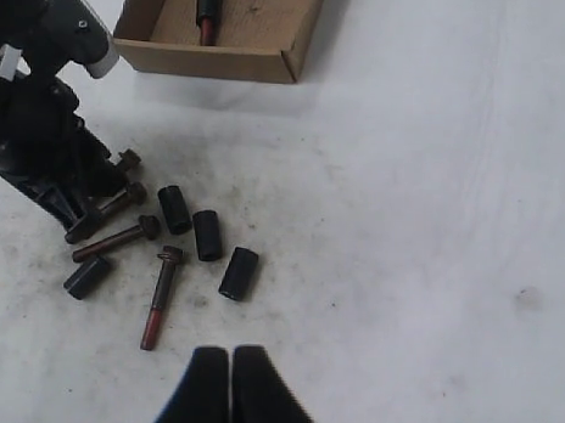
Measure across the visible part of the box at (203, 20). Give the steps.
Physical span: about 16.3 cm
Opposite edges: (119, 20), (315, 20)
Span in the image = 315 - 119 = 196 px
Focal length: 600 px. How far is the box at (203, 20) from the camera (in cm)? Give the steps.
Distance from the camera = focal length * physical span / span in the image = 600 * 16.3 / 196 = 49.9 cm
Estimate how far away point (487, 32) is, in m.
0.424
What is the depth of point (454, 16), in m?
0.438
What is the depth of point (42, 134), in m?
0.358
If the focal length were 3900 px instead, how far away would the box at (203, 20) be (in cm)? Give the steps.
Distance from the camera = focal length * physical span / span in the image = 3900 * 16.3 / 196 = 324.3 cm
